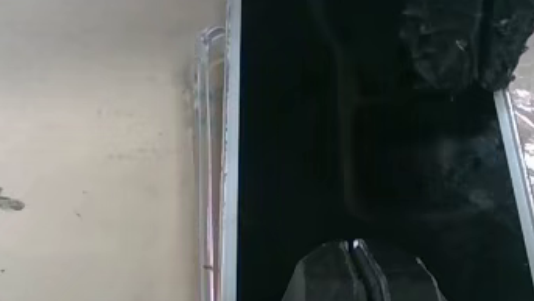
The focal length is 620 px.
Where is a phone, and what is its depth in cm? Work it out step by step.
Location: (341, 148)
Opposite edges: (221, 193), (531, 201)
Size in pixels = sqrt((531 - 221)^2 + (201 - 193)^2) = 310 px
Real size: about 5.7 cm
Distance = focal length * real size / size in pixels = 620 * 5.7 / 310 = 11.4 cm
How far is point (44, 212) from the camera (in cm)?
11.4
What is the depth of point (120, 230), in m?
0.11
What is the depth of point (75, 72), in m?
0.13
